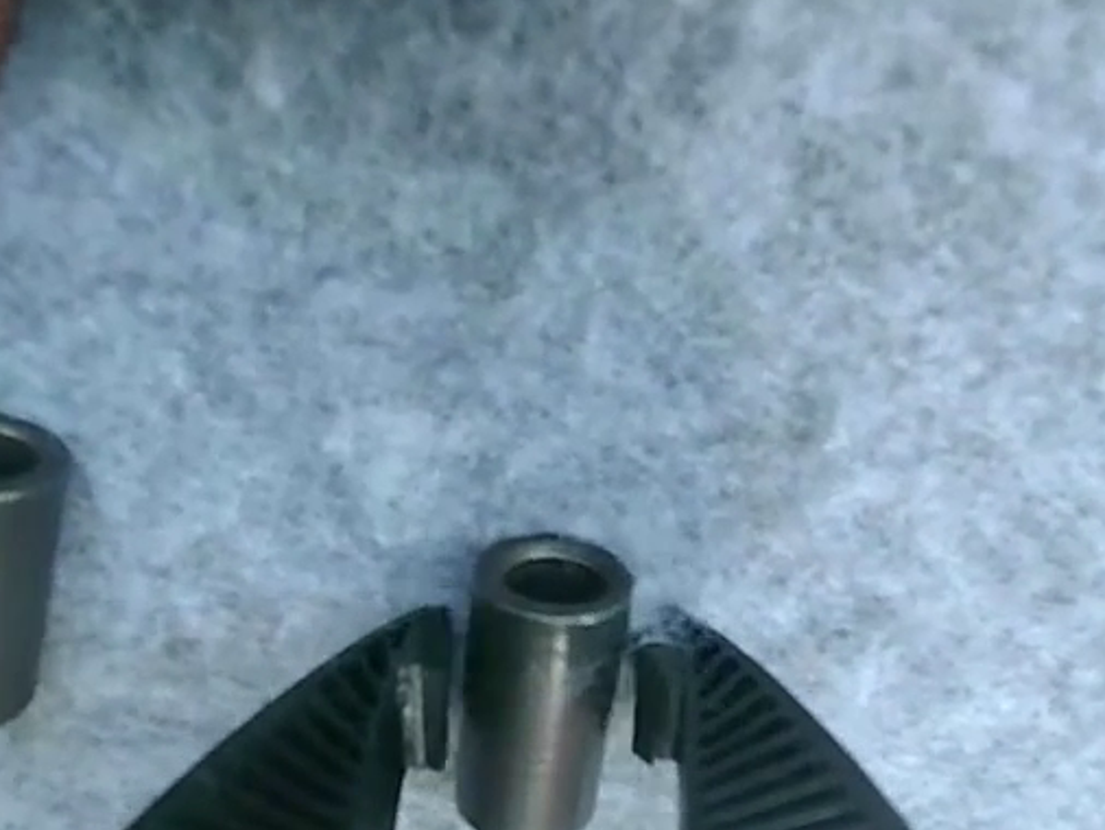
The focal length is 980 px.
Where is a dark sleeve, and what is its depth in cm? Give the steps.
Pixel: (540, 702)
Edges: (463, 680), (613, 699)
Size in the image = sqrt((613 - 463)^2 + (699 - 680)^2) = 151 px
True size: about 1.7 cm
Distance from the camera = focal length * true size / size in the image = 980 * 1.7 / 151 = 11.0 cm
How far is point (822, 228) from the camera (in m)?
0.098
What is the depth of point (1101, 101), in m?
0.091
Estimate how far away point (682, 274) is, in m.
0.101
